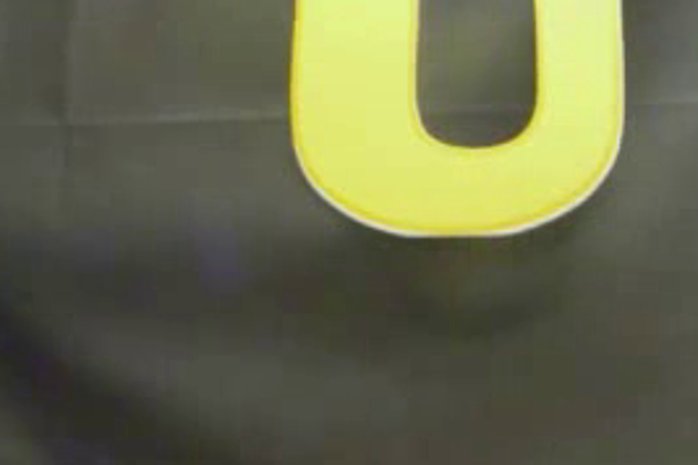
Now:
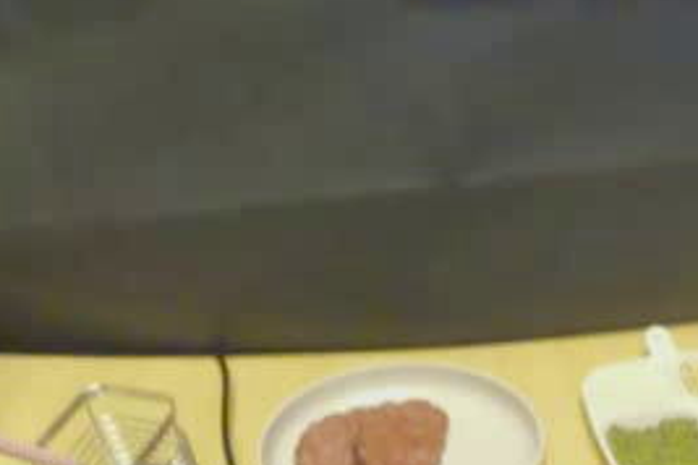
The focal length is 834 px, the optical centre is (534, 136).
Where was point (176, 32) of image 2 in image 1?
[557, 343]
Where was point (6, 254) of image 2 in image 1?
out of view
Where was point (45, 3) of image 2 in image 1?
[433, 308]
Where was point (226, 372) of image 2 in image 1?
out of view
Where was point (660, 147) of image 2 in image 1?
out of view
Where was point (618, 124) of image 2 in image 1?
out of view
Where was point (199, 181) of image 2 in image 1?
out of view
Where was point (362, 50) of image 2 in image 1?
out of view
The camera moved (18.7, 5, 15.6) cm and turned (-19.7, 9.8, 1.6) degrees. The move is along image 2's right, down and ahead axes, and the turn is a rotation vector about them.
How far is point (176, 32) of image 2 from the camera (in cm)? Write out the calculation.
In image 1: (557, 343)
Lens distortion: too large to triangulate
Depth by eye ≈ 65.1 cm
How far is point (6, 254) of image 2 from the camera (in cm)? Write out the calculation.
In image 1: out of view, so can't triangulate
Depth by eye ≈ 68.2 cm
